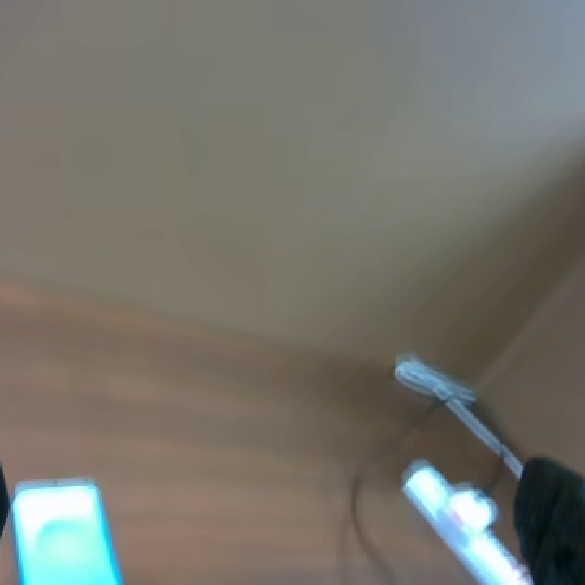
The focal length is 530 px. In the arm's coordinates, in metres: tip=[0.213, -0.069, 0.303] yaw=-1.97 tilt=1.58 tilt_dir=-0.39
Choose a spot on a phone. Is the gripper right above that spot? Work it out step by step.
Phone: at (64, 541)
Going straight down, the gripper lands: below the image
Gap right in the image ≈ -0.006 m
Gap up in the image ≈ 0.208 m
Image right, in the arm's axes = (cos(yaw), sin(yaw)) = (cos(-1.97), sin(-1.97)) = (-0.389, -0.921)
Image up, in the arm's axes = (-sin(yaw), cos(yaw)) = (0.921, -0.389)
Move = gap right × image right + gap up × image up = -0.006 × (-0.389, -0.921) + 0.208 × (0.921, -0.389) = (0.194, -0.075) m
Target = tip + move = (0.213, -0.069) + (0.194, -0.075) = (0.407, -0.144) m
Length of the move = √(0.194² + (-0.075)²) = 0.208 m
Lined up (within 0.02 m)? 0.208 ≥ 0.02, so no
